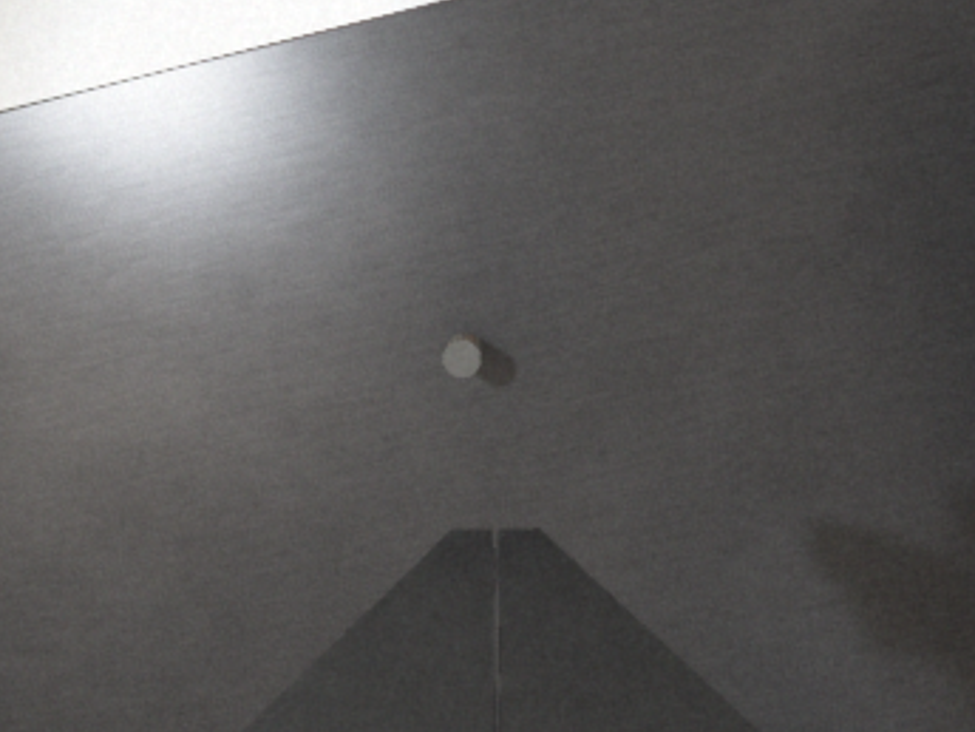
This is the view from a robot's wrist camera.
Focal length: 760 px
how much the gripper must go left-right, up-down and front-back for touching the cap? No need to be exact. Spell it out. Left thirteen millimetres; up four millimetres; forward two hundred nine millimetres
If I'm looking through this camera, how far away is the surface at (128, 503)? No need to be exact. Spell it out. Three hundred seventy-four millimetres
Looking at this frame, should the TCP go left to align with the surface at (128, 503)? Yes
